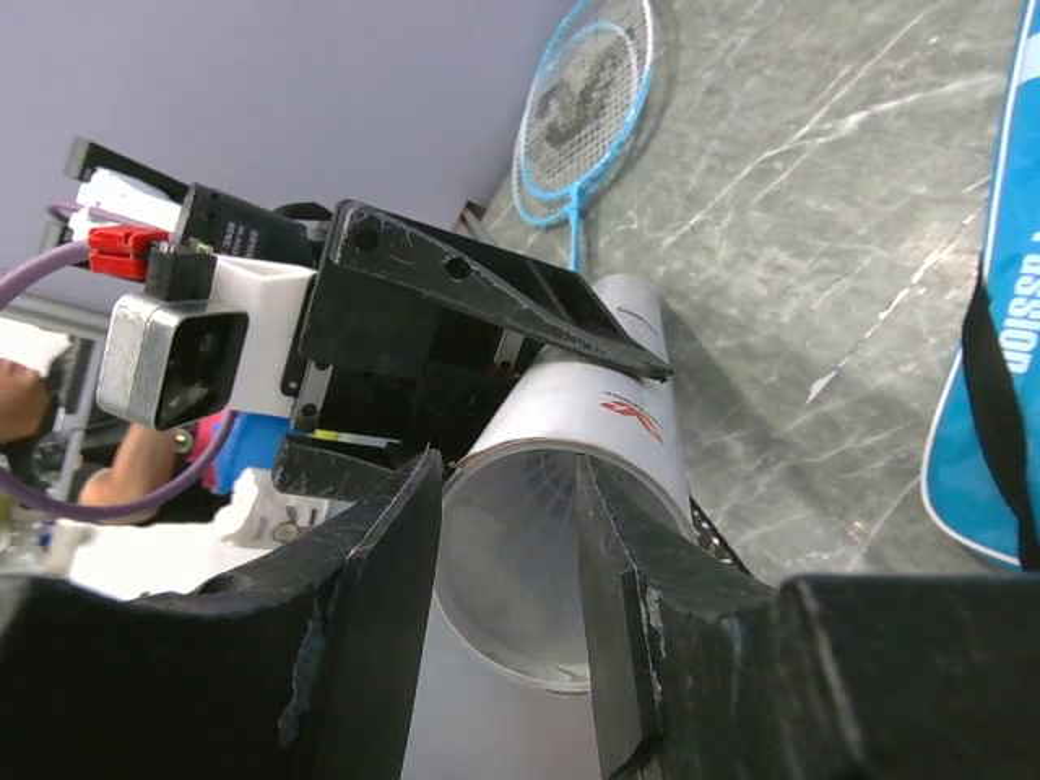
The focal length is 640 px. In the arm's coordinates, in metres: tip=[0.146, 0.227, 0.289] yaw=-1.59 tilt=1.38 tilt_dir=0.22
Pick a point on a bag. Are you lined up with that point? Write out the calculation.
Bag: pixel (980, 475)
Spot straight below the gripper: (509, 465)
Gap right in the picture ≈ 0.020 m
Gap up in the picture ≈ 0.035 m
Picture right, in the arm's axes = (cos(yaw), sin(yaw)) = (cos(-1.59), sin(-1.59)) = (-0.019, -1.000)
Picture up, in the arm's axes = (-sin(yaw), cos(yaw)) = (1.000, -0.019)
Move = gap right × picture right + gap up × picture up = 0.020 × (-0.019, -1.000) + 0.035 × (1.000, -0.019) = (0.035, -0.021) m
Target = tip + move = (0.146, 0.227) + (0.035, -0.021) = (0.181, 0.206) m
Distance to move = √(0.035² + (-0.021)²) = 0.041 m
Lined up (within 0.02 m)? 0.041 ≥ 0.02, so no
